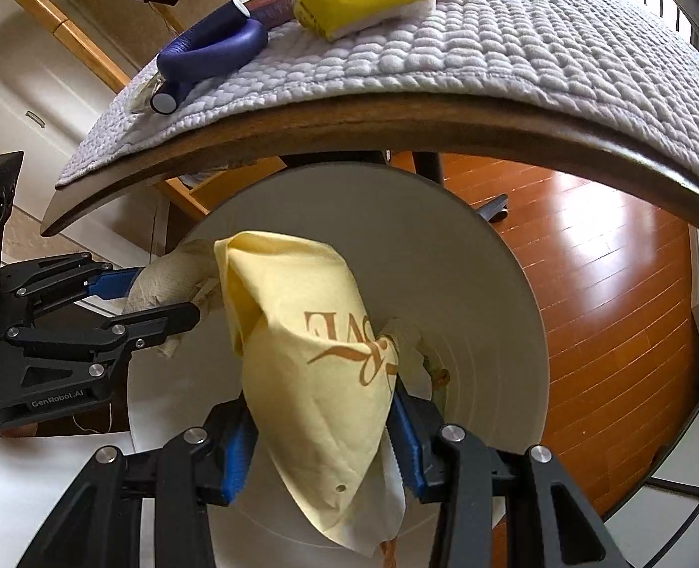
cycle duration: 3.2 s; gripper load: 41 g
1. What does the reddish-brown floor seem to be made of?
It seems to be made of wooden boards.
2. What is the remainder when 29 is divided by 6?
Five
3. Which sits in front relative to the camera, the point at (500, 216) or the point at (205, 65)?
The point at (205, 65)
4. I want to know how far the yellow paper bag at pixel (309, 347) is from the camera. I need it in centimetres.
7.9 cm
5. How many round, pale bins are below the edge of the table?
One
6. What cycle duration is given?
The cycle duration is 3.2 s.
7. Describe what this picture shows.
A black gripper holds a crumpled yellow wrapper with brown printing over a round, pale bin, while another gripper at the left holds a crumpled whitish item beside a table with a quilted cover.
